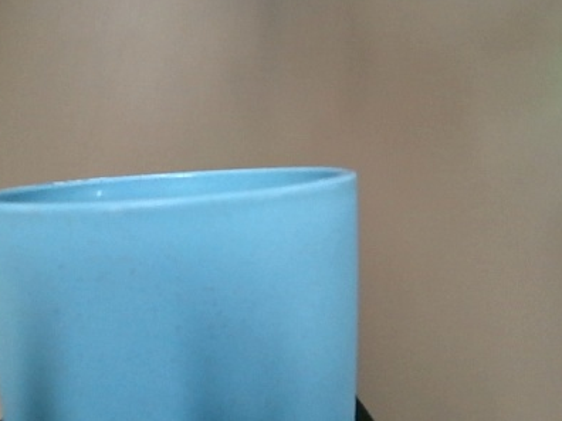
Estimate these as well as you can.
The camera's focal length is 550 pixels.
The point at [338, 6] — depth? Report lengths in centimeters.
About 71.0 centimeters.
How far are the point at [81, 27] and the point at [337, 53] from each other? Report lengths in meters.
About 0.305 meters.
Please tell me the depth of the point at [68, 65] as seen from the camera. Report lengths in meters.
About 0.575 meters.
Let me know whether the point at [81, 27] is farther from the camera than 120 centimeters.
No.
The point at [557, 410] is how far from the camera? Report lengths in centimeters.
About 55.0 centimeters.
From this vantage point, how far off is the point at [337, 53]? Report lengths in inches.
About 26.6 inches.
